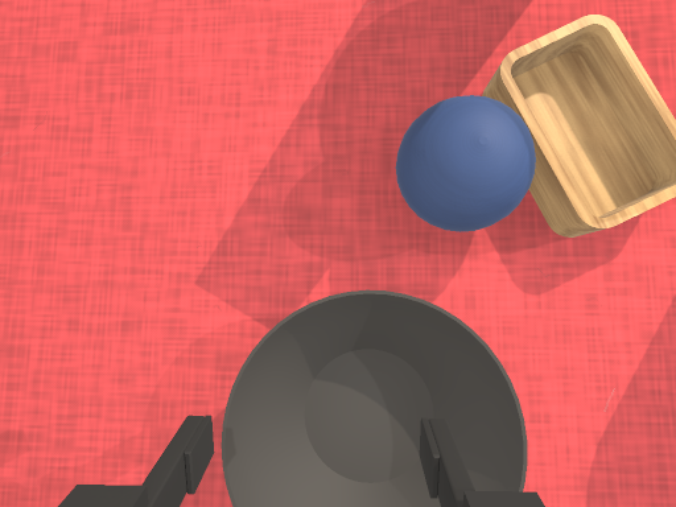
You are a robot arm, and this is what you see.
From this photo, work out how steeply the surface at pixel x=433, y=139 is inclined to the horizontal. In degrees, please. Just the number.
37
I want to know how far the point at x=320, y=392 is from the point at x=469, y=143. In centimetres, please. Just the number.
15.1
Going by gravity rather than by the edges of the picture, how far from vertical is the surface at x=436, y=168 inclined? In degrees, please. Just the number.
52
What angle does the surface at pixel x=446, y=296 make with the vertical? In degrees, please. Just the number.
90
